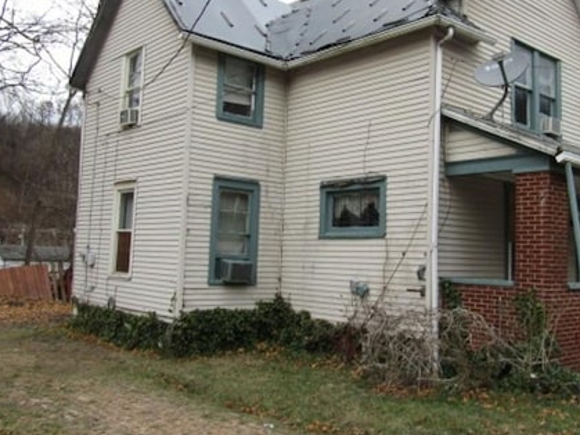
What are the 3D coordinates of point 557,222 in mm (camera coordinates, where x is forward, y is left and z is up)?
(8259, -3728, -71)

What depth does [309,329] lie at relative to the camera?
1104 centimetres

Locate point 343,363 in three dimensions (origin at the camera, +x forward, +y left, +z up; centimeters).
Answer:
(988, -88, -235)

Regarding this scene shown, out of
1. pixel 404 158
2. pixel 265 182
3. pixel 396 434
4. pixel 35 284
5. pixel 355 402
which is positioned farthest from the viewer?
pixel 35 284

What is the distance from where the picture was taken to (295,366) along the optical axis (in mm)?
9831

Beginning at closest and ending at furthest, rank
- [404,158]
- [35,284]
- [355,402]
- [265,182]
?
1. [355,402]
2. [404,158]
3. [265,182]
4. [35,284]

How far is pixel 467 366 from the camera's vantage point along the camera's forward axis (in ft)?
26.5

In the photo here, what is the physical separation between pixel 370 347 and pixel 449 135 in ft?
11.6

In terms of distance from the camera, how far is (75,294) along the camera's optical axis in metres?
14.4

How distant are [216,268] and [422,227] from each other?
12.8 feet

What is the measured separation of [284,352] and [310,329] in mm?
622

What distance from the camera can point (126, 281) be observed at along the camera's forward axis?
12541 millimetres

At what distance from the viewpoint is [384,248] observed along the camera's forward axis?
398 inches

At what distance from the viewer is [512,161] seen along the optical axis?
28.2 ft

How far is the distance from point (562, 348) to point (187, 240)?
6.31 m

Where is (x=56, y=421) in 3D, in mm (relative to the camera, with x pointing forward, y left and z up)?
(6848, 2481, -2174)

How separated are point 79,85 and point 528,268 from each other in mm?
11676

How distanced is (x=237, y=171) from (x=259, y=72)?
2073mm

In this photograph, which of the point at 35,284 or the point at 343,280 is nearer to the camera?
the point at 343,280

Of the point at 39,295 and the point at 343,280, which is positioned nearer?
the point at 343,280

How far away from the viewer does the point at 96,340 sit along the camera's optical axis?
41.6 feet

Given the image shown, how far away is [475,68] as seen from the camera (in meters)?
10.2

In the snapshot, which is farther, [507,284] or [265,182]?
[265,182]
